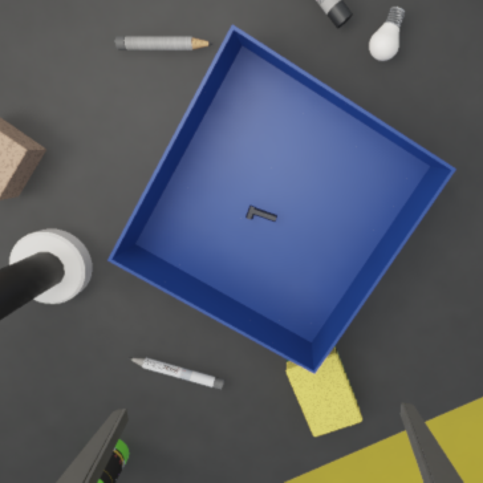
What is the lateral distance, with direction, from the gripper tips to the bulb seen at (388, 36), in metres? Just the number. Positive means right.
0.109

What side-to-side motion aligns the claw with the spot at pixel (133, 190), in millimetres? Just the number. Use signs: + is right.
-179

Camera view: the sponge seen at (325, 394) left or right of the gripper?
right

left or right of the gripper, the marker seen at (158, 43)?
left

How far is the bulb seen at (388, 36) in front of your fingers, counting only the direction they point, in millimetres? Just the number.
352

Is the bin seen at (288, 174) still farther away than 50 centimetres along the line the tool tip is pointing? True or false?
False.

